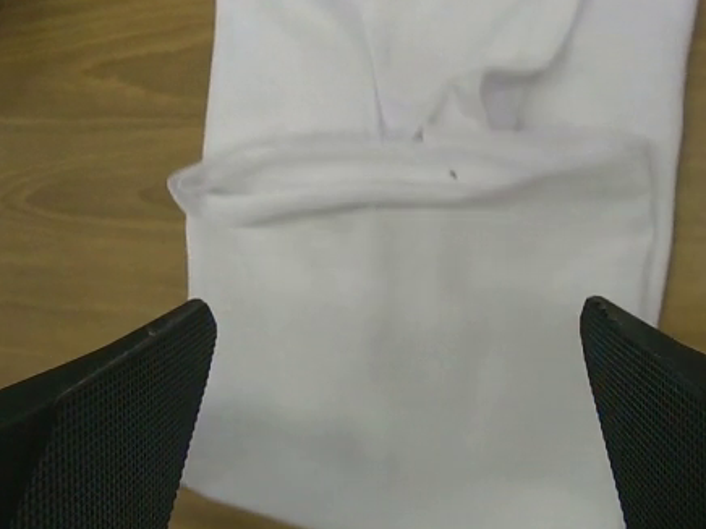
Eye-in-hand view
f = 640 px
distance from camera to the spot at pixel (x=481, y=23): 27 cm.
camera range to the spot at pixel (x=38, y=238): 41 cm.
the spot at pixel (x=674, y=84) range from camera: 23 cm.
more distant: the spot at pixel (x=120, y=89) or the spot at pixel (x=561, y=154): The spot at pixel (x=120, y=89).
the spot at pixel (x=295, y=300) camera depth: 32 cm.
